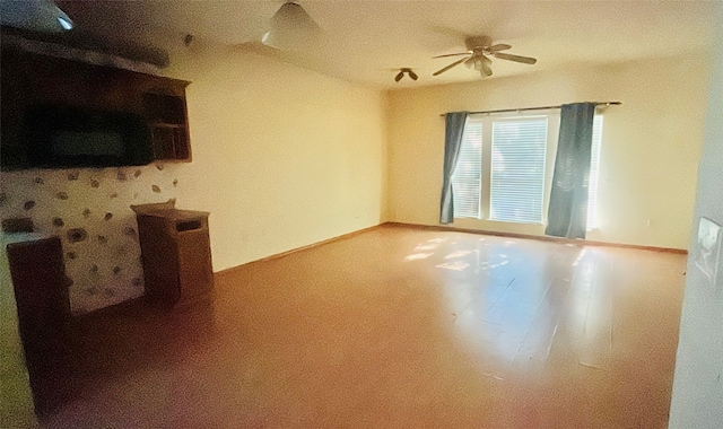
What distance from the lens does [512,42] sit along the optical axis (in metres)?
3.88

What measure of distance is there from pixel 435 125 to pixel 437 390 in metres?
4.98

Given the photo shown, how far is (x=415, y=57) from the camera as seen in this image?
14.3 ft

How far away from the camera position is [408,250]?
5.07m

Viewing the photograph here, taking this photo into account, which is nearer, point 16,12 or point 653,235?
point 16,12

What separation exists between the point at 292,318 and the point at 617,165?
469cm

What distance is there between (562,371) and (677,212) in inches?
153

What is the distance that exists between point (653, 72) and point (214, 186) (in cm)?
541

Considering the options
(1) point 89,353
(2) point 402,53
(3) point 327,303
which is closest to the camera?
(1) point 89,353

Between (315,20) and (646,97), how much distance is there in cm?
426

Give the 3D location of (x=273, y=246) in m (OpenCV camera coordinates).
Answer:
(-1.10, 0.41, 4.69)

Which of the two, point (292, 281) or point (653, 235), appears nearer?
point (292, 281)

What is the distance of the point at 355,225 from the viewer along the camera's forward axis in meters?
6.18

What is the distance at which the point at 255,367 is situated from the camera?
2260 millimetres

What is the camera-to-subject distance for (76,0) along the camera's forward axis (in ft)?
8.71

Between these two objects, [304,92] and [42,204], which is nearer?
[42,204]

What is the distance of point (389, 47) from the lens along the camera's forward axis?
3980 mm

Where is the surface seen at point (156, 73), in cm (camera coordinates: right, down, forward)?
(-182, -125, 331)

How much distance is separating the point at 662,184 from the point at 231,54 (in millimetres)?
5435

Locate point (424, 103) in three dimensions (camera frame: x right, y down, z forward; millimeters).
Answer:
(1062, -1885, 6297)

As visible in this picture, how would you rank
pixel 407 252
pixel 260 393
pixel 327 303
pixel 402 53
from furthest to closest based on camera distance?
pixel 407 252 → pixel 402 53 → pixel 327 303 → pixel 260 393

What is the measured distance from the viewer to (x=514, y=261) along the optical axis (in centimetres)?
444

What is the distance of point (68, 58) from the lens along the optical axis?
2717 mm
